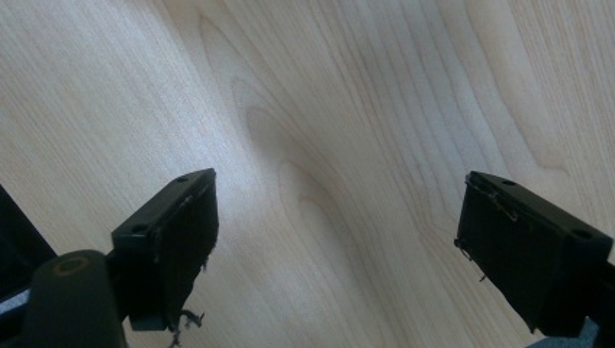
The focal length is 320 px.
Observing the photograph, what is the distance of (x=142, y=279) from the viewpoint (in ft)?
0.216

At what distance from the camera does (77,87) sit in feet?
0.477

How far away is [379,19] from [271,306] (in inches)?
6.19

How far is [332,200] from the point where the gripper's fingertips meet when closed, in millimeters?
52

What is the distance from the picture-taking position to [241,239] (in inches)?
6.51

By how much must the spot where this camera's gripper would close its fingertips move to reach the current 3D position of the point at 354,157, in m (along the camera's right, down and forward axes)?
(0.015, -0.015, 0.047)

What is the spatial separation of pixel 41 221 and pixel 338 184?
0.151 meters

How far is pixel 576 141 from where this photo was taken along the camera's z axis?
16.3 cm

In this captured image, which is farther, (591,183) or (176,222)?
(591,183)

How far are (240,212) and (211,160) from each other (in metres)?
0.030

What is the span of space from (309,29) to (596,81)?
14.6 centimetres

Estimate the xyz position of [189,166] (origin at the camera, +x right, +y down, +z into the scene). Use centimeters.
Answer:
(-5.8, -0.4, 15.6)

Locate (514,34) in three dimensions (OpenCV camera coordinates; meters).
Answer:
(0.100, -0.067, 0.150)

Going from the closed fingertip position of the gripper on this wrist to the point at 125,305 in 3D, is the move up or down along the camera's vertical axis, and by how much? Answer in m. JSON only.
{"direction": "down", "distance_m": 0.022}

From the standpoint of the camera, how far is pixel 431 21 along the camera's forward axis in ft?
0.483

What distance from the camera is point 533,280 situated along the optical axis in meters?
0.072

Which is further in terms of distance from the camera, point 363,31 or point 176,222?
point 363,31

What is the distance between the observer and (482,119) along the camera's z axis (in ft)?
0.520

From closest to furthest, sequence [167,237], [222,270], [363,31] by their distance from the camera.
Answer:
[167,237] → [363,31] → [222,270]

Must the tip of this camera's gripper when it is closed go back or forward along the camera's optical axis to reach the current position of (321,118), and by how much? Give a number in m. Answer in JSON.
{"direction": "forward", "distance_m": 0.042}

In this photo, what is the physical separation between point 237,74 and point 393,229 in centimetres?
11.2

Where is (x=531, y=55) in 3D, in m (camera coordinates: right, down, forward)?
(0.110, -0.058, 0.153)

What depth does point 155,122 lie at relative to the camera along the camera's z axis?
5.93 inches

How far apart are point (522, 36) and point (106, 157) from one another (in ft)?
0.688

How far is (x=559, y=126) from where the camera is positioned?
161 millimetres

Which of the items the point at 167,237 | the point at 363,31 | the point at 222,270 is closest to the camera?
the point at 167,237

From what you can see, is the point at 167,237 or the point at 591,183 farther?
the point at 591,183
